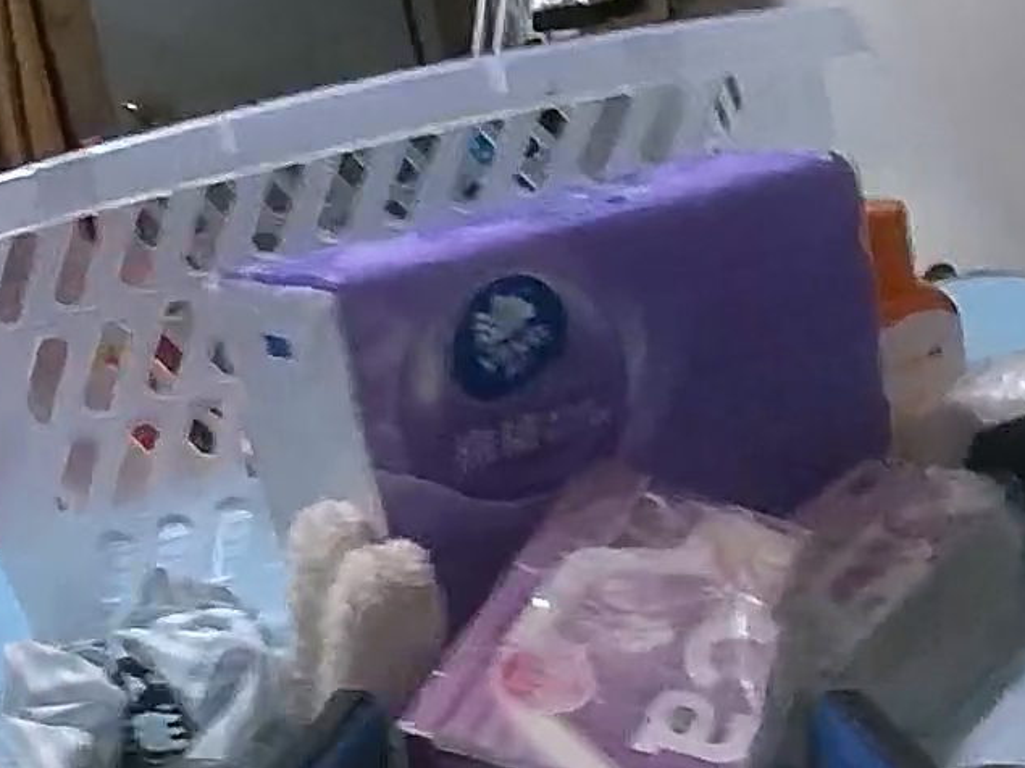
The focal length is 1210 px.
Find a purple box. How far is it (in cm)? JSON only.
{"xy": [680, 320], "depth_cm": 21.5}
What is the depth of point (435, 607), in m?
0.171
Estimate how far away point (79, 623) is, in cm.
29.6
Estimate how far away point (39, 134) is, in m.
2.476
